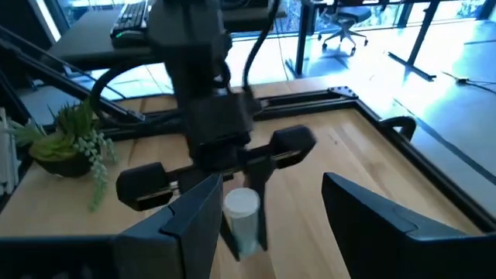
- What is the distance that the fingertips are from the white cap? Tell me briefly.
- About 10.0 cm straight-line.
